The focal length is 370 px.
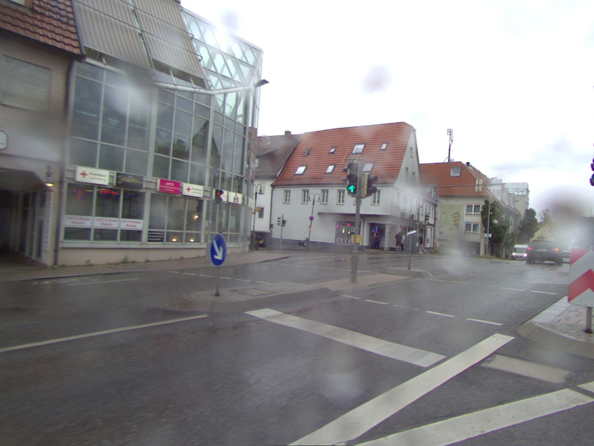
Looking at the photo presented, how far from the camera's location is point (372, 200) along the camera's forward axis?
32.4m

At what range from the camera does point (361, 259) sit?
3269cm

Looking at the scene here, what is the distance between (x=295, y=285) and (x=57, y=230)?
816 cm

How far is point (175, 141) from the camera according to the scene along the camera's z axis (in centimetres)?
1526

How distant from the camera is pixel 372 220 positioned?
3334 centimetres

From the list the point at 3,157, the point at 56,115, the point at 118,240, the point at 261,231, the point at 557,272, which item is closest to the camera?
the point at 557,272

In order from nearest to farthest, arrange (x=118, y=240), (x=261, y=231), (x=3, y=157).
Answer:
(x=3, y=157), (x=118, y=240), (x=261, y=231)

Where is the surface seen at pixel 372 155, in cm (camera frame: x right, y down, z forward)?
(723, -618, 3475)

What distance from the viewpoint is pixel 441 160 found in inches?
2280

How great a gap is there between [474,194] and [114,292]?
5400cm

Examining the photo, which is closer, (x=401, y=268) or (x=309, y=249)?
(x=401, y=268)

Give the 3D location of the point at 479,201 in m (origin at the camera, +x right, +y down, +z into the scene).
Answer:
(27.89, -3.20, 54.25)

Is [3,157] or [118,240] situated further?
[118,240]

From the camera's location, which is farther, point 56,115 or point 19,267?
point 56,115

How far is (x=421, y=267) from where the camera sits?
1159 cm

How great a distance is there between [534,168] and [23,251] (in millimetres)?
15227

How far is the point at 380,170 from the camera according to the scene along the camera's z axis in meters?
32.9

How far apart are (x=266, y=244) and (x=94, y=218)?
26.2 m

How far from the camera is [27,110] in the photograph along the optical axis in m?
10.8

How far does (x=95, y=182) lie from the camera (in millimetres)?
12254

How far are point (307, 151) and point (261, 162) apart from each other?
5.21 m

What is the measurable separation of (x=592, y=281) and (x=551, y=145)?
6.52 feet

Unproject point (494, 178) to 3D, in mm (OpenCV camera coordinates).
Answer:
(15786, -3382, 28373)
